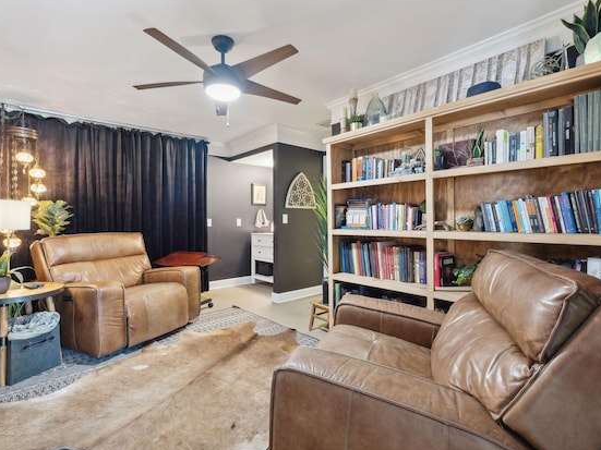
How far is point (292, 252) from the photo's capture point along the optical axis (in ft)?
14.0

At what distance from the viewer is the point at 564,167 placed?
5.99ft

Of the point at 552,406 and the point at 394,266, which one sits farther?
the point at 394,266

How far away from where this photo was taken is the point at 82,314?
7.62 feet

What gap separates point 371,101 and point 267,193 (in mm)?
3242

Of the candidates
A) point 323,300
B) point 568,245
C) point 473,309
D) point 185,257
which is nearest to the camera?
point 473,309

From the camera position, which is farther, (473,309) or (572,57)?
(572,57)

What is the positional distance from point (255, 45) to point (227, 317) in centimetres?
264

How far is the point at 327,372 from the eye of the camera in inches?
39.1

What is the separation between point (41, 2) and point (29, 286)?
1869 millimetres

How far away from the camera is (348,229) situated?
2632mm

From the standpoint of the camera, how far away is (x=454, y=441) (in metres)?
0.80

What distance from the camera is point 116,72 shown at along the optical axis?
2524 millimetres

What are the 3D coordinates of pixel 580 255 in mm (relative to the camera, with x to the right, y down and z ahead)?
(1582, 173, 1802)

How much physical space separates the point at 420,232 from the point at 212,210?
3.51 metres

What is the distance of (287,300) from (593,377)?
356 cm

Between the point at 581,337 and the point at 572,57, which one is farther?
the point at 572,57

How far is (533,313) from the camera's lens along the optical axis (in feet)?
2.89

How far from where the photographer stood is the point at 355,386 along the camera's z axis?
937 mm

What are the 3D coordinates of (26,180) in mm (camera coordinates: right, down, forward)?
(-2977, -485, 3259)

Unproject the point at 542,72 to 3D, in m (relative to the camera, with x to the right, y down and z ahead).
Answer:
(1.37, -0.87, 1.80)

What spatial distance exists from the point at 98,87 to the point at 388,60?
2.57 metres

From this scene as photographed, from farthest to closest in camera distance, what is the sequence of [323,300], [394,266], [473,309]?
[323,300]
[394,266]
[473,309]
